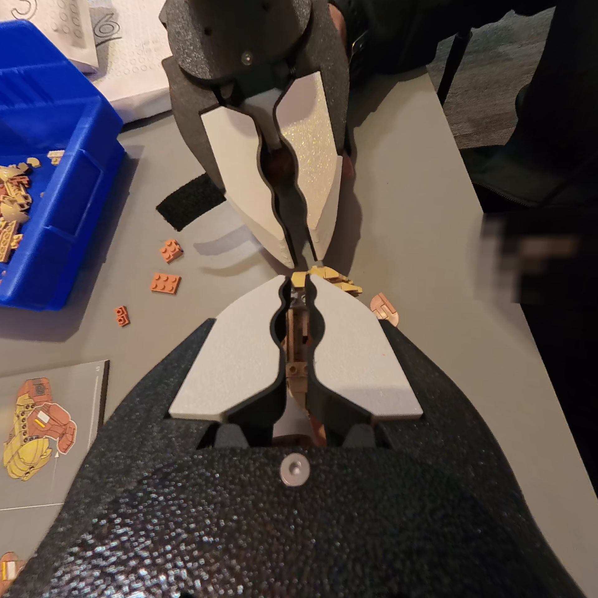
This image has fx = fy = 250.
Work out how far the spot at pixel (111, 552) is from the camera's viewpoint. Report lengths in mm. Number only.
39
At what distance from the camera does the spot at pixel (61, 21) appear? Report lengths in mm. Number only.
240
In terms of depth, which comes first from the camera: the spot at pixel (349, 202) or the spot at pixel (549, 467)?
spot at pixel (549, 467)
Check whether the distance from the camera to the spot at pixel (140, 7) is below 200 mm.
nope
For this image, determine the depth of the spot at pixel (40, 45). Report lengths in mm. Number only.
199
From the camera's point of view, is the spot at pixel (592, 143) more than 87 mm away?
yep
